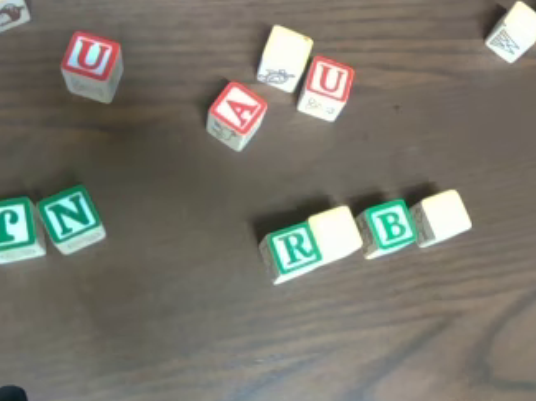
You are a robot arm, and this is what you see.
(1) In image terms, which way, right or left, should the gripper shift to go from the green-lettered block @ 70,217 over to the pale block @ 329,78?
Solution: Right.
(2) Splitting the image with a vertical line between the green-lettered block @ 70,217 and the pale block @ 329,78, is the pale block @ 329,78 in the left or right part?
Solution: Right.
